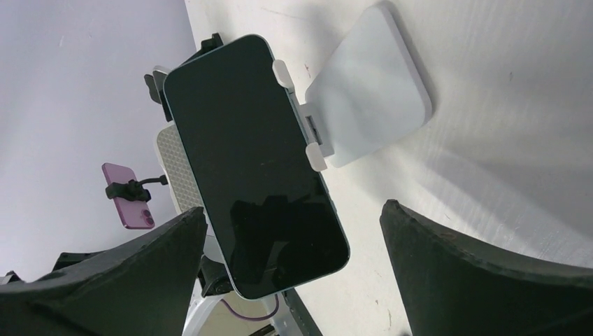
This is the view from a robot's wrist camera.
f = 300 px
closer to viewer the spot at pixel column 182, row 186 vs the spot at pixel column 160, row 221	the spot at pixel column 182, row 186
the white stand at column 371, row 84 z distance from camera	16.9 centimeters
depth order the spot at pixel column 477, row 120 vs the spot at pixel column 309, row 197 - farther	the spot at pixel column 309, row 197
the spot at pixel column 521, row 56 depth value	10.4 centimeters
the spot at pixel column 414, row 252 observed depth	10.8 centimeters
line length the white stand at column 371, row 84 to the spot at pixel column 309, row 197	7.3 centimeters
